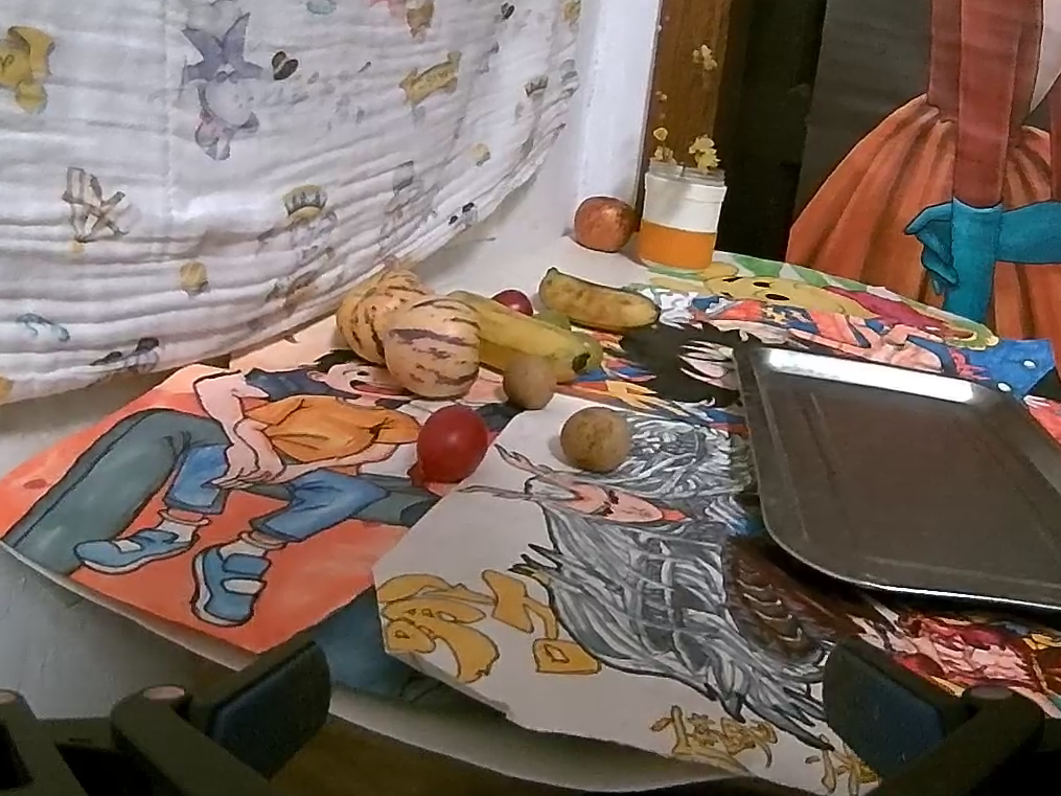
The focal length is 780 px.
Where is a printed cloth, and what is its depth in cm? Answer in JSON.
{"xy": [130, 42], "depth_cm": 22.9}
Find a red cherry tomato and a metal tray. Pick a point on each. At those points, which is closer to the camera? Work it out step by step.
Red cherry tomato: pixel (455, 434), depth ≈ 29.8 cm
Metal tray: pixel (902, 481), depth ≈ 36.3 cm
Comparison: 29.8 < 36.3
Closer: red cherry tomato
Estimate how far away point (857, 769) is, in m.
0.169
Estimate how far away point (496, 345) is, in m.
0.418
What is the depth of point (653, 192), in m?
0.742
